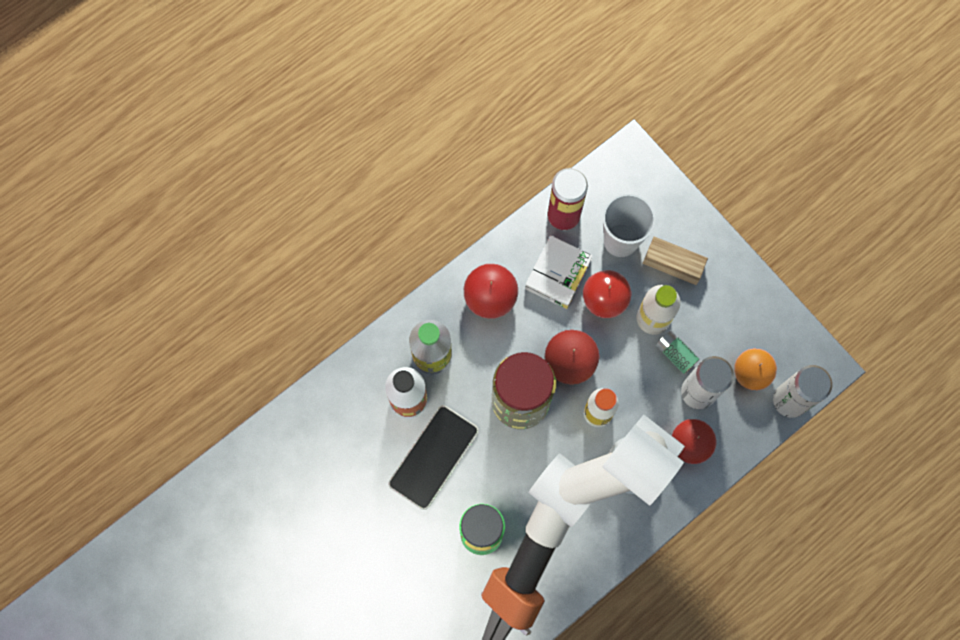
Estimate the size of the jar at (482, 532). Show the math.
True size ≈ 6.9 cm
Edge pixels: (482, 504), (482, 554)
Size in pixels = 554 − 504 = 50 px
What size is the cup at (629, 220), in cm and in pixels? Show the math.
True size ≈ 9.1 cm
Edge pixels: (629, 194), (629, 255)
Size in pixels = 255 − 194 = 61 px
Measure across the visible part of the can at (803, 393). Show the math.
True size ≈ 5.0 cm
Edge pixels: (792, 376), (812, 406)
Size in pixels = √((812 − 792)² + (406 − 376)²) = 36 px
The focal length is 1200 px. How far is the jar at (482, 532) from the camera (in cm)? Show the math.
Distance = focal length × true size ÷ size in pixels = 1200 × 6.9 ÷ 50 = 165.6 cm
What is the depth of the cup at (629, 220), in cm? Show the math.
Distance = focal length × true size ÷ size in pixels = 1200 × 9.1 ÷ 61 = 179.0 cm
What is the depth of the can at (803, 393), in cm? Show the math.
Distance = focal length × true size ÷ size in pixels = 1200 × 5.0 ÷ 36 = 166.7 cm
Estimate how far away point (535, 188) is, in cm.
252.7
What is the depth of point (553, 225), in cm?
186.3
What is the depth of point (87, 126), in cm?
255.8
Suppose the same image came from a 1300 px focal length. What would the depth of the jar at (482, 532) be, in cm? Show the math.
Distance = focal length × true size ÷ size in pixels = 1300 × 6.9 ÷ 50 = 179.4 cm
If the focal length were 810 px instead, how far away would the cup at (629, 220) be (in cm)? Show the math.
Distance = focal length × true size ÷ size in pixels = 810 × 9.1 ÷ 61 = 120.8 cm
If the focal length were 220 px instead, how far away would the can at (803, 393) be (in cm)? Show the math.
Distance = focal length × true size ÷ size in pixels = 220 × 5.0 ÷ 36 = 30.6 cm
